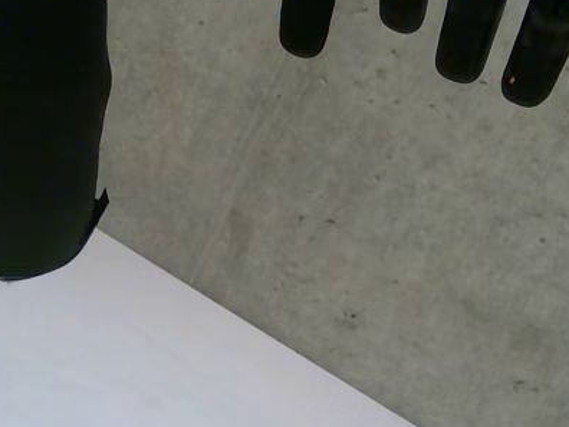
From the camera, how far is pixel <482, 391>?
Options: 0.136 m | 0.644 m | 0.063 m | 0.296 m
0.644 m
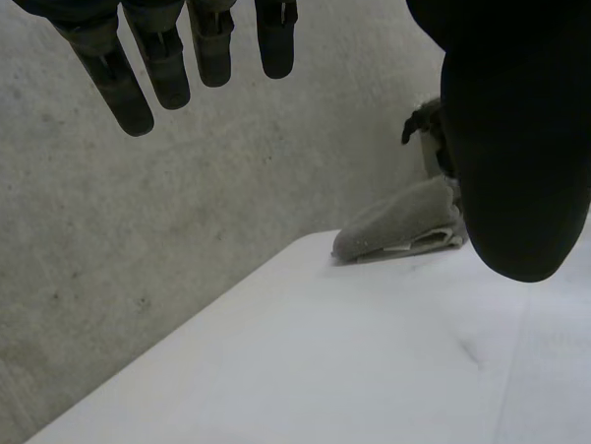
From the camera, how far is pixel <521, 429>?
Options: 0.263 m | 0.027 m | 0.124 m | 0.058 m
0.263 m
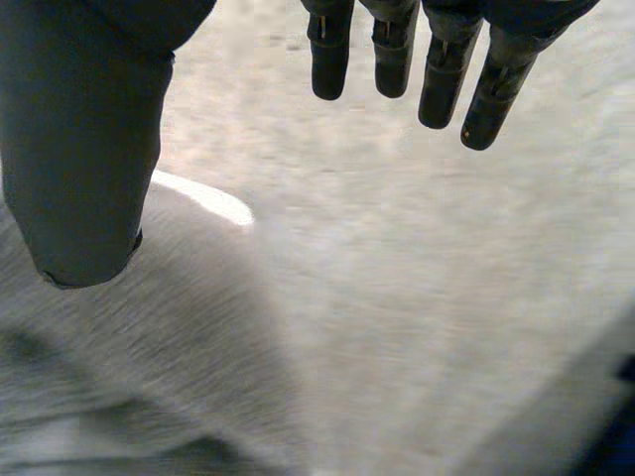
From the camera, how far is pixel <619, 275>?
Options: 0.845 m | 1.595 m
0.845 m
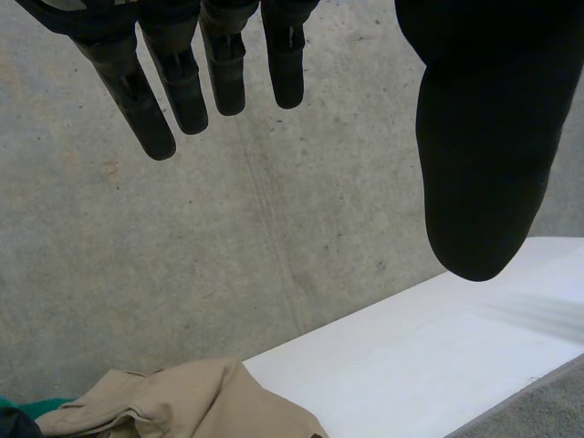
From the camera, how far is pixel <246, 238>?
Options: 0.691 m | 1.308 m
0.691 m
